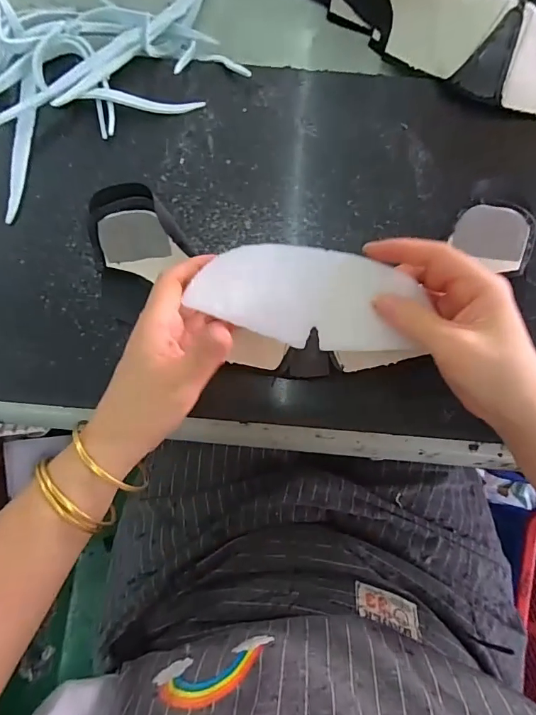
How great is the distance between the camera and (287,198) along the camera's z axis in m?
0.33

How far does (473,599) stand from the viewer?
0.36 meters

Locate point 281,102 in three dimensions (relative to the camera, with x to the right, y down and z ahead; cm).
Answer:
(1.1, -21.4, 33.9)

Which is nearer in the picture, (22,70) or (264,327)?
(264,327)

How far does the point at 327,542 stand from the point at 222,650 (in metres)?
0.15

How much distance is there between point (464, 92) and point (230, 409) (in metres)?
0.35

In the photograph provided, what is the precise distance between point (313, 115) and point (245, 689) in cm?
39.0

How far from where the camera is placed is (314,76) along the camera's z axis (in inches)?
13.53

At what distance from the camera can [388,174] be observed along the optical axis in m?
0.33

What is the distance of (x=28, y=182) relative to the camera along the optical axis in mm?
329

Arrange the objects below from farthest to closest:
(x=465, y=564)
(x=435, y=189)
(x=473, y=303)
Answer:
(x=465, y=564)
(x=435, y=189)
(x=473, y=303)

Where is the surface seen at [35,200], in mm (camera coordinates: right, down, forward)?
(-186, -126, 327)

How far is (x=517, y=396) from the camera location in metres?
0.23

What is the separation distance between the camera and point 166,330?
0.24m

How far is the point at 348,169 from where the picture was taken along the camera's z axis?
13.01 inches

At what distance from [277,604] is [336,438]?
136mm

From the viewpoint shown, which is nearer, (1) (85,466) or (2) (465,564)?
(1) (85,466)

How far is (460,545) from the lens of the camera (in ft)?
1.23

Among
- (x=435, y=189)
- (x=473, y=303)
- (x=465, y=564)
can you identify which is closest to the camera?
(x=473, y=303)

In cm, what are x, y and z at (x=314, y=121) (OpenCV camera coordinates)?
(3.9, -19.7, 33.7)

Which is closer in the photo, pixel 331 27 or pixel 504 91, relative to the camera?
pixel 504 91

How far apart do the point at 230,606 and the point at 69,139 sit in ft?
1.30

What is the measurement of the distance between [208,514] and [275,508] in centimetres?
6.2
